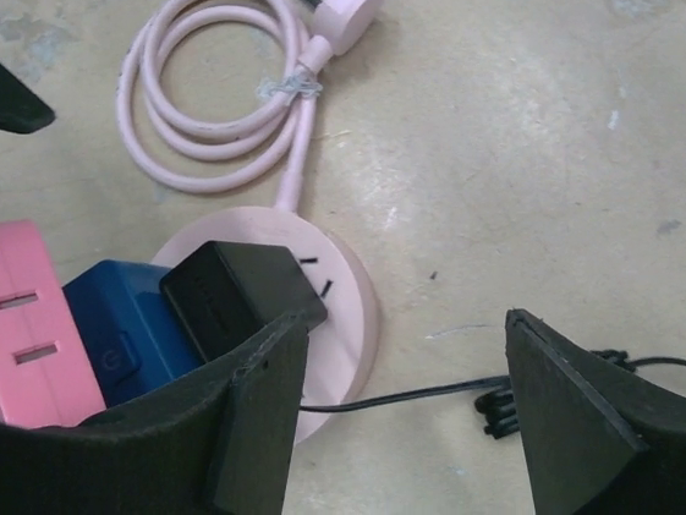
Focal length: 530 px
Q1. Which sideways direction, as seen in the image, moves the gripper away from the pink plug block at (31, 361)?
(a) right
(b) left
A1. (a)

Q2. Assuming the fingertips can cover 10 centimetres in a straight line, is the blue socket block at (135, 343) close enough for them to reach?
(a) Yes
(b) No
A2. (a)

